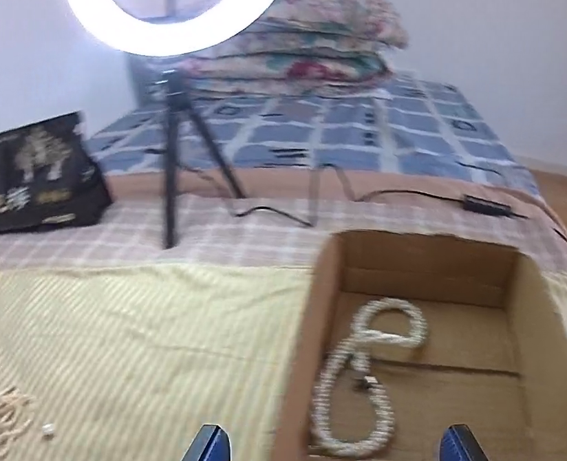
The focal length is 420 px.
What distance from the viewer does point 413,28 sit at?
139.4 cm

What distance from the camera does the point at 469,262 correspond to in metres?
0.323

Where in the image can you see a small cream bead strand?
(10, 416)

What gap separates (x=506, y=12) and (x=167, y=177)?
1.445m

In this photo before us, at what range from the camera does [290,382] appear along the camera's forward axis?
0.214 meters

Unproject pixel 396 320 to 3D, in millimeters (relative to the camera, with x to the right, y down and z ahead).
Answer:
(89, 70, 319)

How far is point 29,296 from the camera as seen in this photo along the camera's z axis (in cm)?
39.1

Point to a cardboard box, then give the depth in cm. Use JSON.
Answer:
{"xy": [299, 389], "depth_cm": 22.9}

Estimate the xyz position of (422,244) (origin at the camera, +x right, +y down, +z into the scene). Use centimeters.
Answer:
(11.1, 0.9, 32.9)

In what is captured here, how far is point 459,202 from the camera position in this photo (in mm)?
519

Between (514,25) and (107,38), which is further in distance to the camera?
(514,25)

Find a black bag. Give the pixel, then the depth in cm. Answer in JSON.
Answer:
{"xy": [34, 175], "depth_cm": 50.2}

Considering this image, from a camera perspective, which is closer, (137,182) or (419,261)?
(419,261)

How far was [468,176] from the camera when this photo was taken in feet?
2.076

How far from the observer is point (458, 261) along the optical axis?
325 millimetres

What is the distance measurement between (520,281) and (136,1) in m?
0.464

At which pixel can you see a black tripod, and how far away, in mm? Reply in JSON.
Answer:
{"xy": [170, 152], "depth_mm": 457}

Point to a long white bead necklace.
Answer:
(354, 378)

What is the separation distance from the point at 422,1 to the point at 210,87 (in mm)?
831

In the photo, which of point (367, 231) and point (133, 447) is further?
point (367, 231)

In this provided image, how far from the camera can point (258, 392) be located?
0.275 metres

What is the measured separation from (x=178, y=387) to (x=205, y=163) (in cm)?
47.3
